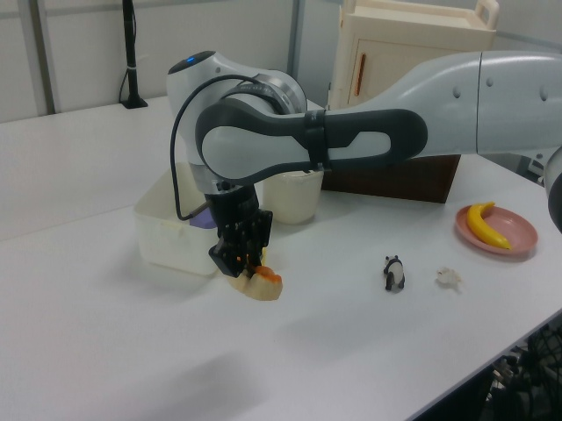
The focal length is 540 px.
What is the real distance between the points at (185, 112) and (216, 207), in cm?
14.9
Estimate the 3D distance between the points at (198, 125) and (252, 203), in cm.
19.9
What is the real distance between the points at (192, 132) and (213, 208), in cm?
12.5
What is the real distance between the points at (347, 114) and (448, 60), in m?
0.126
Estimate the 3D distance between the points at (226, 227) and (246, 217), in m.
0.034
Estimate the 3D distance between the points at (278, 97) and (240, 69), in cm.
7.2
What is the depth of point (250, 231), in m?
0.825
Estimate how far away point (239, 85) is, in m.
0.657
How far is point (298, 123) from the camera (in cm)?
56.6
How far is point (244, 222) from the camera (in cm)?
81.0
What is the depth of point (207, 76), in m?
0.666
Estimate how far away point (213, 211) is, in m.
0.776
